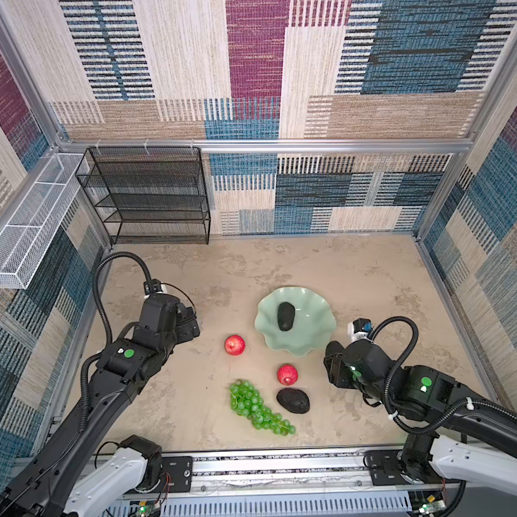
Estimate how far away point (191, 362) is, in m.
0.934
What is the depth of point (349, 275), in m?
1.119
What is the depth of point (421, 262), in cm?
115.3
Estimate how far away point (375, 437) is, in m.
0.802
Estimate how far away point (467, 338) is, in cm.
101.6
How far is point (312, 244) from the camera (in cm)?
123.0
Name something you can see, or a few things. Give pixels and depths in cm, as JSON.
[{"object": "green fake grape bunch", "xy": [246, 401], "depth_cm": 81.1}, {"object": "red fake apple", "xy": [288, 375], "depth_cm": 84.4}]
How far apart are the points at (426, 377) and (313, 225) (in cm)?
79.6
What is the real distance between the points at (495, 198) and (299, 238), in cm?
61.1
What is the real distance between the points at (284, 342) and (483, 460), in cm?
50.7
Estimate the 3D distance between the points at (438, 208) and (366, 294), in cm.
42.0
